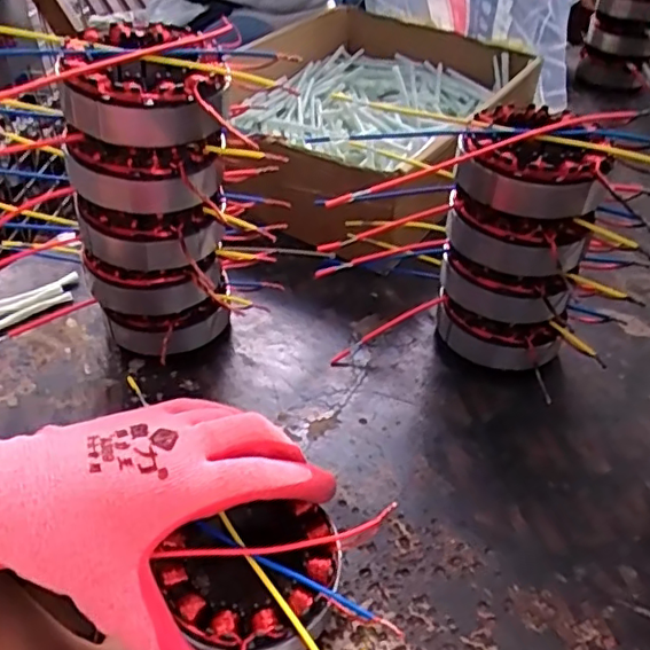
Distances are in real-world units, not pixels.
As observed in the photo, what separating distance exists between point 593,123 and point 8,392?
39.9cm

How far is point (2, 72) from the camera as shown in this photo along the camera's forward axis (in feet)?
4.037

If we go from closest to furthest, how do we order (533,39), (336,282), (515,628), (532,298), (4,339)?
1. (515,628)
2. (532,298)
3. (4,339)
4. (336,282)
5. (533,39)

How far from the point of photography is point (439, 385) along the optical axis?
0.436 m

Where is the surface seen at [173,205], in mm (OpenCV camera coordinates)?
(-83, -66, 357)

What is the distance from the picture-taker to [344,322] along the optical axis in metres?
0.478

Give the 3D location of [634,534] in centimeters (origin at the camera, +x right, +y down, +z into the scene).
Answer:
(17.0, 11.5, 35.8)

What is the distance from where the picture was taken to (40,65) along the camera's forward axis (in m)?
1.133

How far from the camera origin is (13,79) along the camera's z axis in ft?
4.088

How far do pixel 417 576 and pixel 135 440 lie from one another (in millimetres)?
162

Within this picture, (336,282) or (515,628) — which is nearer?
(515,628)

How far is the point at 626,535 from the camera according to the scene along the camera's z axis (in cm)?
35.7

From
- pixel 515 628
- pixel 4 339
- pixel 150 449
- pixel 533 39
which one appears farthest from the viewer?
pixel 533 39

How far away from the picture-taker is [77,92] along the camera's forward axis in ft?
1.035

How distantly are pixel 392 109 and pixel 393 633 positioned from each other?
0.479 meters

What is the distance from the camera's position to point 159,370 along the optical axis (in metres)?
0.430

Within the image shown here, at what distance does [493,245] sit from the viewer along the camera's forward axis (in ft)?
1.255

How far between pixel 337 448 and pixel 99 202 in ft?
0.646

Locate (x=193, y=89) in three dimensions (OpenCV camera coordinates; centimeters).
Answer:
(-6.5, -11.7, 32.2)

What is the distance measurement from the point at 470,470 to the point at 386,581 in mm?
88

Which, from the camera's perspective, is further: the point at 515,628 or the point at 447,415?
the point at 447,415

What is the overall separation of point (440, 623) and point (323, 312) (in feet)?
0.765
